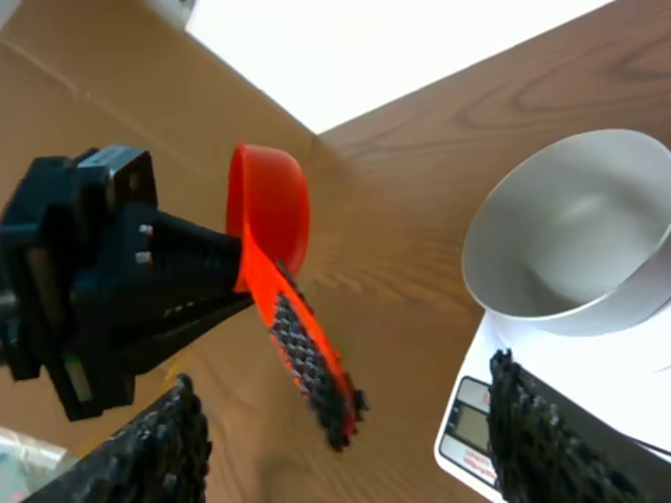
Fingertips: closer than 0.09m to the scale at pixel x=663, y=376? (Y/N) N
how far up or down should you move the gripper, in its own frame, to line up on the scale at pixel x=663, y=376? down by 0.074m
